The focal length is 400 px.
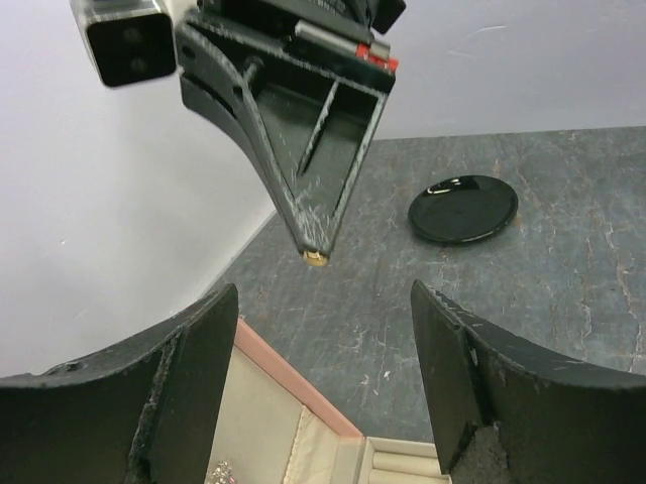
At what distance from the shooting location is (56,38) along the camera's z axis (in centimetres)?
48.4

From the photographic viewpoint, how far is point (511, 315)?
0.43 metres

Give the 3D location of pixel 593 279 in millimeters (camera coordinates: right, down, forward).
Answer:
(287, 40, 425)

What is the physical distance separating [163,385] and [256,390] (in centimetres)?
18.3

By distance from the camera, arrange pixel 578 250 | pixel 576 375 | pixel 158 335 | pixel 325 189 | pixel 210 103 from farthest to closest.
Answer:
1. pixel 578 250
2. pixel 210 103
3. pixel 325 189
4. pixel 158 335
5. pixel 576 375

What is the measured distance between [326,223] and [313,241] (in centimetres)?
1.0

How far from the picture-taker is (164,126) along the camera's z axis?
0.60m

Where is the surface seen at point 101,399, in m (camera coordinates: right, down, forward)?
(-0.035, 0.024, 0.060)

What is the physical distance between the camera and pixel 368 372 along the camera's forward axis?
43.7 cm

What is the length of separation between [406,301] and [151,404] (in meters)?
0.44

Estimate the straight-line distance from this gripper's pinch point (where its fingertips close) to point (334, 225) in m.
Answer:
0.03

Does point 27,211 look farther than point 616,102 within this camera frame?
No

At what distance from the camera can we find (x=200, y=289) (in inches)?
26.37

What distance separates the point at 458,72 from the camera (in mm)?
700

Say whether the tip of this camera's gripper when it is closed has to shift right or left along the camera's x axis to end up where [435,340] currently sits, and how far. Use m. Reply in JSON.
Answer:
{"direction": "right", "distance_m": 0.033}

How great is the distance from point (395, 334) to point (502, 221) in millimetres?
209

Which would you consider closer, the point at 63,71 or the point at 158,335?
the point at 158,335

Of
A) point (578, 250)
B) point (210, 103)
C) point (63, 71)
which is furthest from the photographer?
point (63, 71)

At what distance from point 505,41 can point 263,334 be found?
59.2 centimetres

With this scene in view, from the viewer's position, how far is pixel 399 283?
519 millimetres

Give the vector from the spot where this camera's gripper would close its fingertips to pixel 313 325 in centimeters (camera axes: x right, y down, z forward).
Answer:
(-1.9, 8.8, 36.8)

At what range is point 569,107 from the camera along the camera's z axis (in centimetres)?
65.2

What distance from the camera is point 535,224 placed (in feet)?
1.69

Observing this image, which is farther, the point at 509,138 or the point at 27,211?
the point at 509,138

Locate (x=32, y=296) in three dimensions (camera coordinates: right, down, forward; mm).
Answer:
(-368, 67, 487)

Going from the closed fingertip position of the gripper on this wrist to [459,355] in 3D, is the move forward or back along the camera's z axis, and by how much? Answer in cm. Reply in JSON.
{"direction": "back", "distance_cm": 5.3}

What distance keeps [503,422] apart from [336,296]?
47.0 centimetres
